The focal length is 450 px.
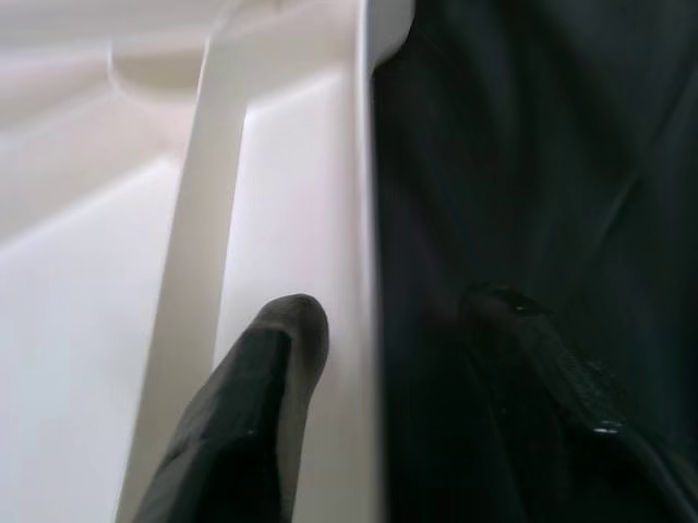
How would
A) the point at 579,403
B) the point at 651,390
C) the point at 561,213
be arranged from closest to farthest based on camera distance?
the point at 579,403 < the point at 651,390 < the point at 561,213

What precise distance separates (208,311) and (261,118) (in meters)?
0.084

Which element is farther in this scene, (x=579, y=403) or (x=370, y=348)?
(x=370, y=348)

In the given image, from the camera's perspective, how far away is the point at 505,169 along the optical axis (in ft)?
0.495

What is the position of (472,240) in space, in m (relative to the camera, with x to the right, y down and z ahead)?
(0.036, -0.008, 0.137)

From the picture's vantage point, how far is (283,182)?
16.1cm

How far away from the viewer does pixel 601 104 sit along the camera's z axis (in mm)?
158

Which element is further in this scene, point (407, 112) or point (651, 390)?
point (407, 112)

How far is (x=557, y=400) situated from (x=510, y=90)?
0.143 meters

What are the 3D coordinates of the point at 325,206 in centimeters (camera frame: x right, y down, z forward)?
(-1.1, -2.0, 14.8)

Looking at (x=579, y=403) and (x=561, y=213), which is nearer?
(x=579, y=403)

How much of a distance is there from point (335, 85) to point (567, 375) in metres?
0.146

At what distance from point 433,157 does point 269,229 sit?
2.50 inches

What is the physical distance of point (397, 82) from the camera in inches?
7.11

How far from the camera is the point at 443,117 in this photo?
0.552 feet

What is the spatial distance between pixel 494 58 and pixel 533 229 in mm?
83

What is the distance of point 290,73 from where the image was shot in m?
0.178

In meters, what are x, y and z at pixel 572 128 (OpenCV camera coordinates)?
(0.076, -0.049, 0.156)

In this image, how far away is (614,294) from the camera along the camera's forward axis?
12.2 cm

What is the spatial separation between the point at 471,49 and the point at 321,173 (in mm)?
86

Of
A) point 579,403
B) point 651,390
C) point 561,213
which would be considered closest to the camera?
point 579,403

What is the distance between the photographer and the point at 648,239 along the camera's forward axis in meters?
0.130

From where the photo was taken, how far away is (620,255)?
0.421 ft
